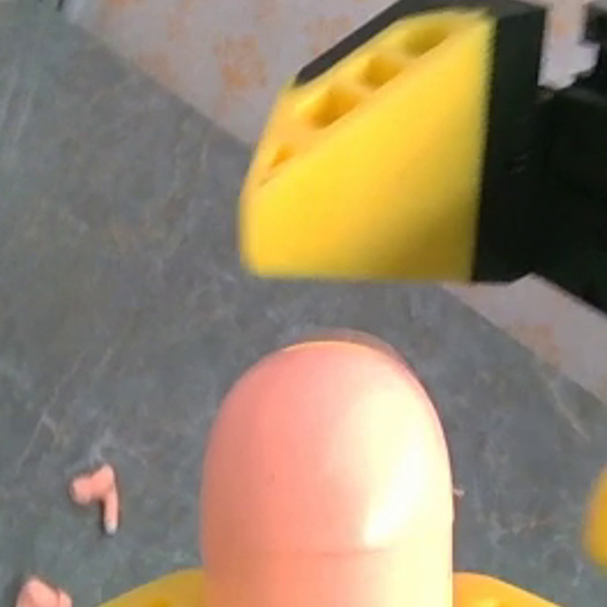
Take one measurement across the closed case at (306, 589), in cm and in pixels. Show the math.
Physical size: about 1.9 cm
Edges: (204, 589), (451, 589)
Size in the image = 451 - 204 = 247 px
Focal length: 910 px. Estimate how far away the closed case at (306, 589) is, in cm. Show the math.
Depth = focal length * physical size / size in the image = 910 * 1.9 / 247 = 7.0 cm
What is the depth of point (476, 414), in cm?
62.7
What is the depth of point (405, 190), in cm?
17.4
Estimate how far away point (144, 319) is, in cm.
54.7
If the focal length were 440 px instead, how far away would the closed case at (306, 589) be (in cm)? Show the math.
Depth = focal length * physical size / size in the image = 440 * 1.9 / 247 = 3.4 cm
